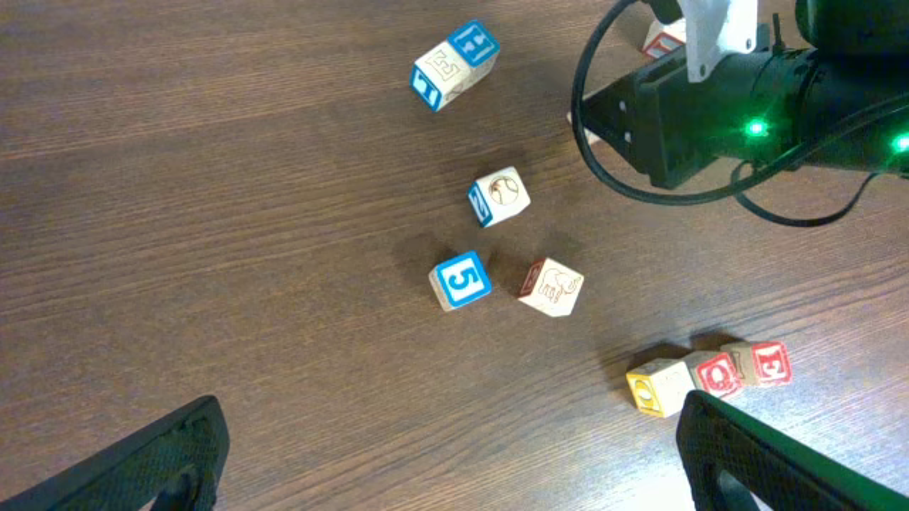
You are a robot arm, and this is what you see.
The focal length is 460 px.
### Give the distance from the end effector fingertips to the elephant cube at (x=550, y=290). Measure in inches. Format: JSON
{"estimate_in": 9.0}

